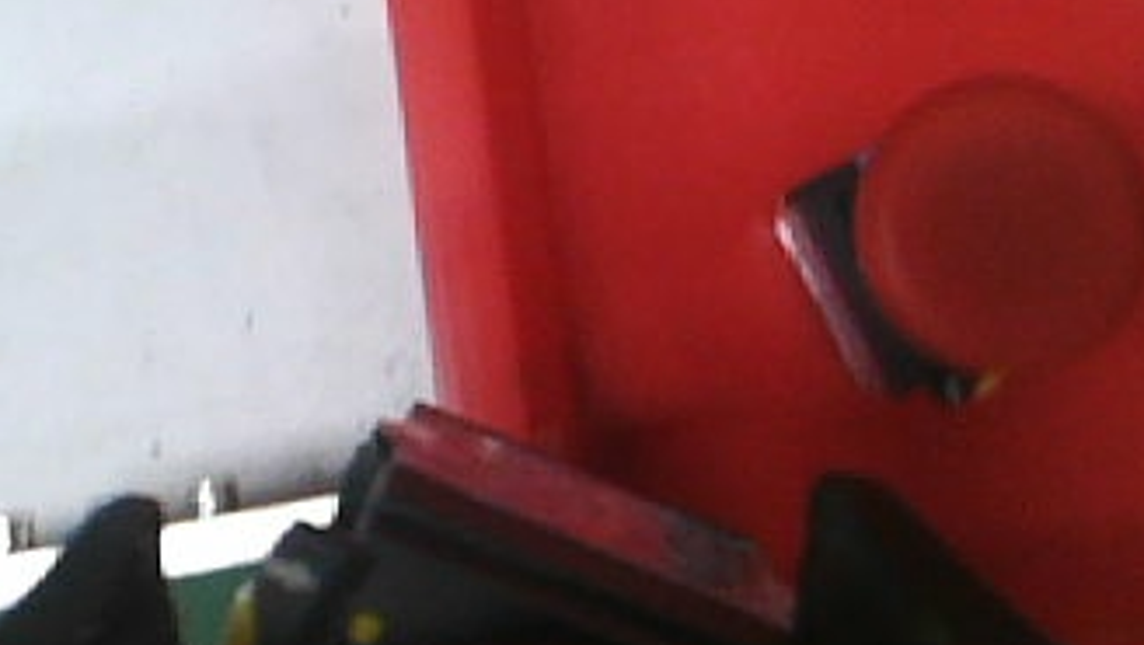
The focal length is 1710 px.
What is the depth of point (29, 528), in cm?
29.3
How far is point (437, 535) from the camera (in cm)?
10.7
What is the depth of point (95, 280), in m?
0.300
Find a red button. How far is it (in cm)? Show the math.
Location: (999, 203)
Edge pixels: (1002, 78), (1002, 371)
Size in the image = 371 - 78 = 293 px
Physical size ≈ 3.8 cm
Distance from the camera = focal length × physical size / size in the image = 1710 × 3.8 / 293 = 22.2 cm
